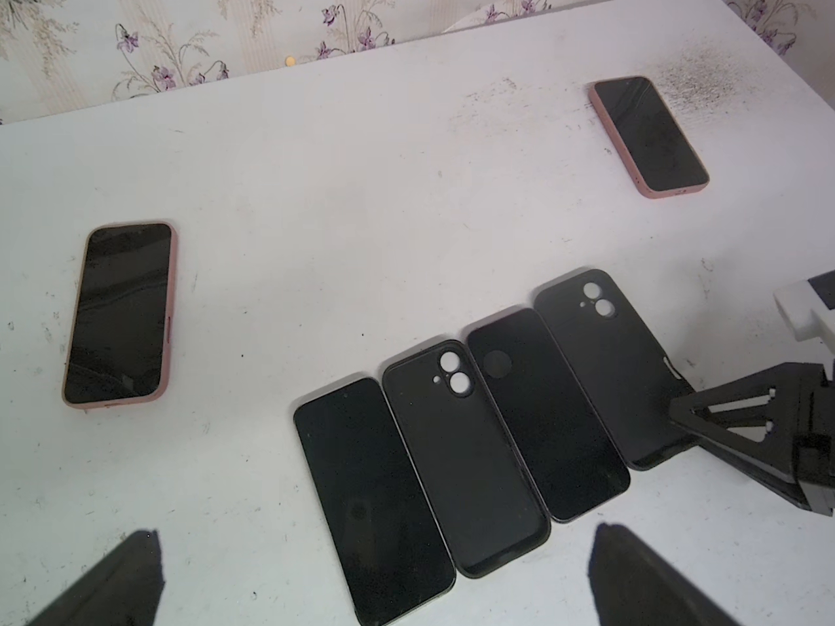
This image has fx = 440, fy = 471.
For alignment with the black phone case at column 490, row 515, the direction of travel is right.
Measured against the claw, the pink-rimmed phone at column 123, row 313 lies left.
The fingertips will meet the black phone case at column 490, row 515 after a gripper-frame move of 78 mm to the right, 179 mm down and 152 mm forward.
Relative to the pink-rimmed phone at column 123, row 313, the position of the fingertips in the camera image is lower.
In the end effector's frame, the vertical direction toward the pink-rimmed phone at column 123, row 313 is down.
